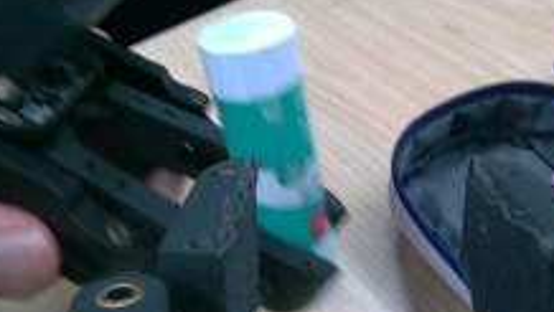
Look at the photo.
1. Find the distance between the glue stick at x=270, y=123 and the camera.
roughly 15cm
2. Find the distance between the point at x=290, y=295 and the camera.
roughly 16cm
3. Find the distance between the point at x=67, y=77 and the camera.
roughly 17cm
